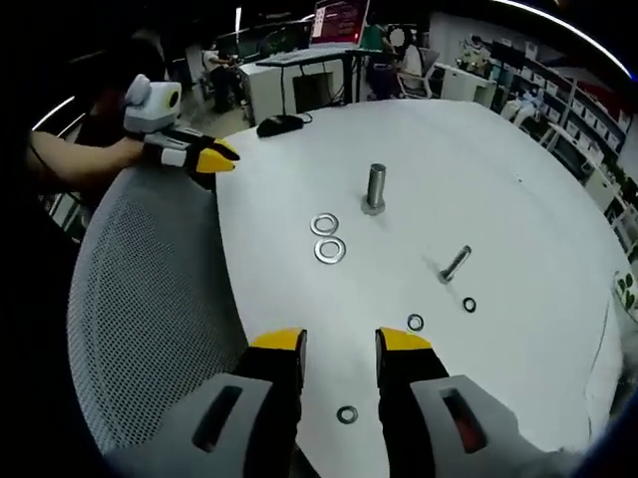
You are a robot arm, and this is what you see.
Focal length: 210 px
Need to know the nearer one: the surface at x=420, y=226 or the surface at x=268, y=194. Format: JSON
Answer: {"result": "surface at x=420, y=226"}
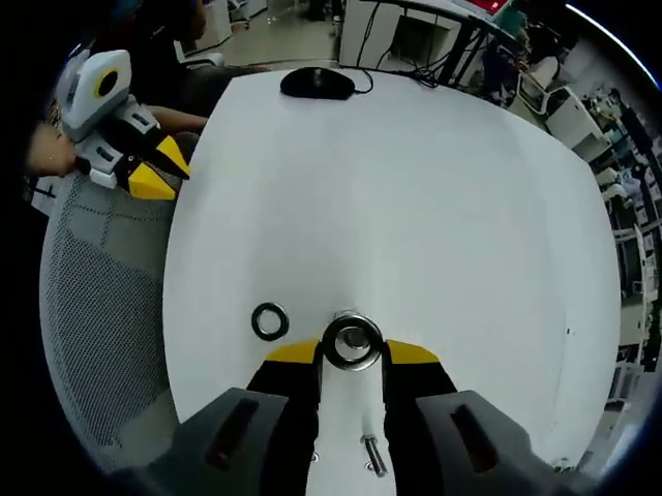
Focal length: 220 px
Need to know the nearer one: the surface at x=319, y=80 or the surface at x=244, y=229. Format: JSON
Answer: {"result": "surface at x=244, y=229"}
